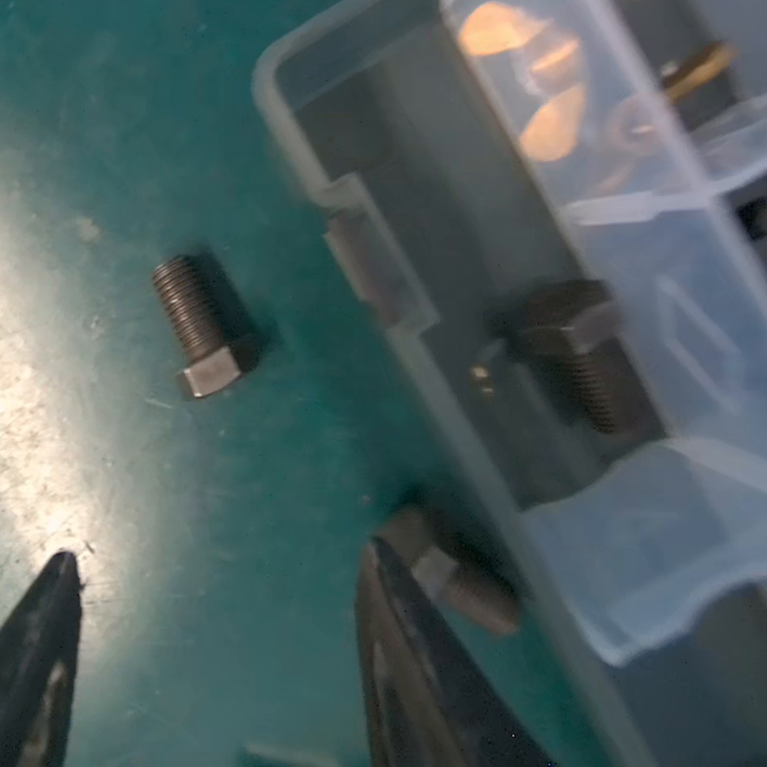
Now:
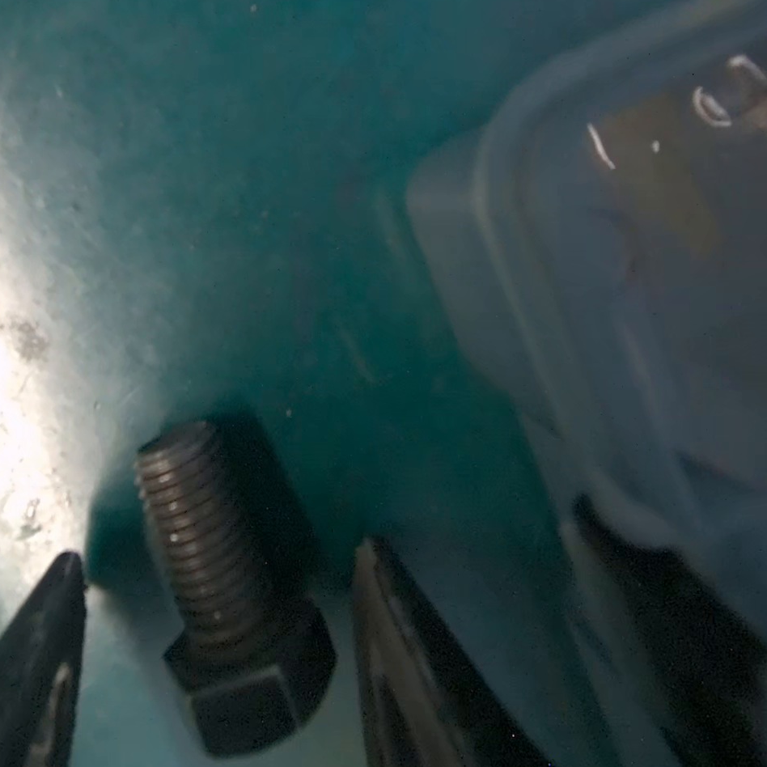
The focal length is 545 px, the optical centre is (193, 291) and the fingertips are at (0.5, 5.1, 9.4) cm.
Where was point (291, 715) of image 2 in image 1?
[237, 367]
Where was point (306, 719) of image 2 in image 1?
[243, 372]
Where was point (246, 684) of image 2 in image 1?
[212, 360]
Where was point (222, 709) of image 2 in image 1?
[203, 373]
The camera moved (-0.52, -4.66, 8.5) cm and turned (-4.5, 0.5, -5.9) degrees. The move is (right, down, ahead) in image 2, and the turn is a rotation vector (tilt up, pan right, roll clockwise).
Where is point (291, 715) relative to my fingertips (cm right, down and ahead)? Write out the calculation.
Match in image 1: (237, 367)
Lens distortion: small
Corrected for the turn = (237, 367) rotated by (4.5, -0.5, 5.9) degrees = (226, 328)
Disparity in y = 328 − 715 = -387 px
Pixels from centre = 328 − 291 = 37 px
Depth = (focal length × move down − pixels from centre × move ahead) ÷ disparity = (545 × (-4.66) − 37 × 8.5) ÷ (-387) = (-2539.7 − 314.5) ÷ (-387) = -2854.2 ÷ (-387) = 7.4 cm
Right of the camera ≈ 1.3 cm
Down from the camera ≈ 5.4 cm
Offset = (right, down, depth) − fingertips = (1.3, 5.4, 7.4) − (0.5, 5.1, 9.4) = (0.8, 0.3, -2.0) cm
Is that point where the fingertips would close? yes
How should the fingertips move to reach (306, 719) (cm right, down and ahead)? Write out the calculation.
Match in image 1: (243, 372)
Lens distortion: small
Corrected for the turn = (243, 372) rotated by (4.5, -0.5, 5.9) degrees = (231, 333)
Disparity in y = 333 − 719 = -386 px
Pixels from centre = 333 − 291 = 42 px
Depth = (focal length × move down − pixels from centre × move ahead) ÷ disparity = (545 × (-4.66) − 42 × 8.5) ÷ (-386) = (-2539.7 − 357) ÷ (-386) = -2896.7 ÷ (-386) = 7.5 cm
Right of the camera ≈ 1.6 cm
Down from the camera ≈ 5.5 cm
Offset = (right, down, depth) − fingertips = (1.6, 5.5, 7.5) − (0.5, 5.1, 9.4) = (1.1, 0.4, -1.9) cm
Is that point where the fingertips would close? yes
